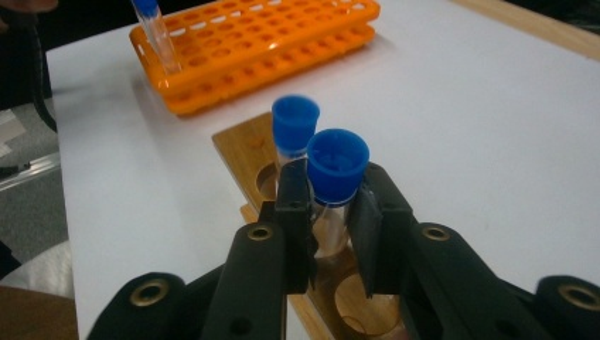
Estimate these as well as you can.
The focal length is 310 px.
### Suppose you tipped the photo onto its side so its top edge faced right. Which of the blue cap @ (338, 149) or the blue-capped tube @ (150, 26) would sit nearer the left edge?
The blue cap.

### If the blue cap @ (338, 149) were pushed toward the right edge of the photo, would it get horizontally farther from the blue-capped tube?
Yes.

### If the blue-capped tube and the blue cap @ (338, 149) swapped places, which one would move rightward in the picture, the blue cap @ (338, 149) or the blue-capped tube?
The blue-capped tube.

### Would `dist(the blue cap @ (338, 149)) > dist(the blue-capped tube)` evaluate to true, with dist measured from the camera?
No.

